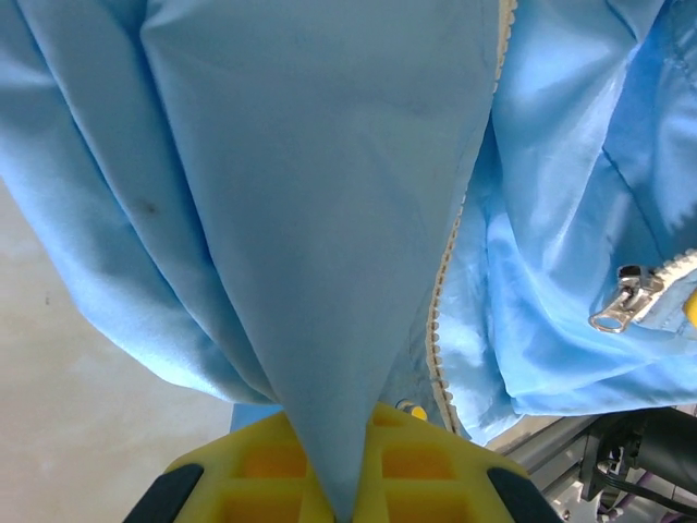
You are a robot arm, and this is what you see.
1. Which object, the zipper slider at x=619, y=308 or the point at x=327, y=355, has more distance to the camera?
the zipper slider at x=619, y=308
2. How far is the point at x=573, y=438 located from the zipper slider at x=619, y=308? A rough figure will do.
around 23 cm
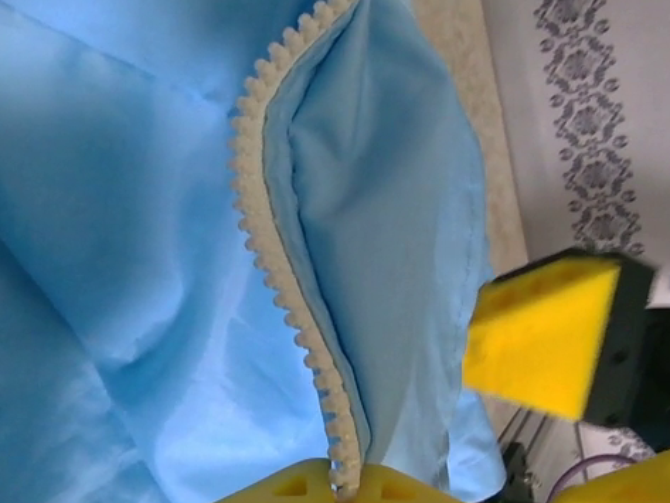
3. Which object, the point at x=548, y=108 or the point at x=564, y=311, has more distance to the camera?
the point at x=548, y=108
4. How far is the point at x=385, y=148 located from the point at x=112, y=359? A rough figure will do.
around 13 cm
